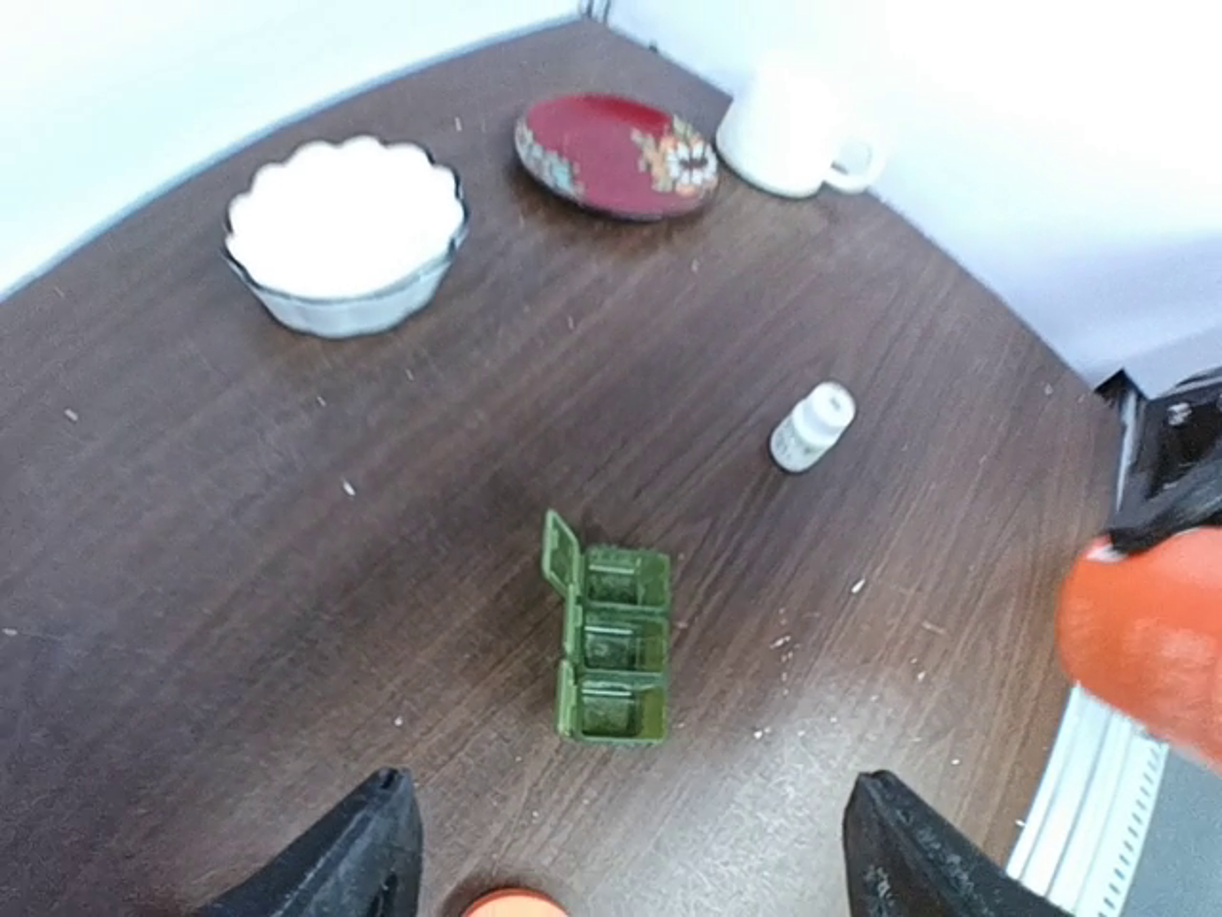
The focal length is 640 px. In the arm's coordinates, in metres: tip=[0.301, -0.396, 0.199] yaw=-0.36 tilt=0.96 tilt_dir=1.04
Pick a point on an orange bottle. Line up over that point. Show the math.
Orange bottle: pixel (1138, 616)
Spot straight below the gripper: (530, 808)
Gap right in the picture: about 0.109 m
Gap up in the picture: about 0.029 m
Picture right, in the arm's axes = (cos(yaw), sin(yaw)) = (cos(-0.36), sin(-0.36)) = (0.936, -0.352)
Picture up, in the arm's axes = (-sin(yaw), cos(yaw)) = (0.352, 0.936)
Move = gap right * picture right + gap up * picture up = 0.109 * (0.936, -0.352) + 0.029 * (0.352, 0.936) = (0.112, -0.011) m
Goal = tip + move = (0.301, -0.396) + (0.112, -0.011) = (0.413, -0.407) m
Distance to move = sqrt(0.112^2 + (-0.011)^2) = 0.113 m
Lined up already (within 0.02 m)? 0.113 >= 0.02, so no
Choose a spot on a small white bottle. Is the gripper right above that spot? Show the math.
Small white bottle: pixel (816, 421)
Spot straight below the gripper: (530, 808)
Gap right in the picture: about 0.131 m
Gap up in the picture: about 0.189 m
Picture right, in the arm's axes = (cos(yaw), sin(yaw)) = (cos(-0.36), sin(-0.36)) = (0.936, -0.352)
Picture up, in the arm's axes = (-sin(yaw), cos(yaw)) = (0.352, 0.936)
Move = gap right * picture right + gap up * picture up = 0.131 * (0.936, -0.352) + 0.189 * (0.352, 0.936) = (0.189, 0.131) m
Goal = tip + move = (0.301, -0.396) + (0.189, 0.131) = (0.490, -0.265) m
Distance to move = sqrt(0.189^2 + 0.131^2) = 0.230 m
Lined up (within 0.02 m)? 0.230 >= 0.02, so no
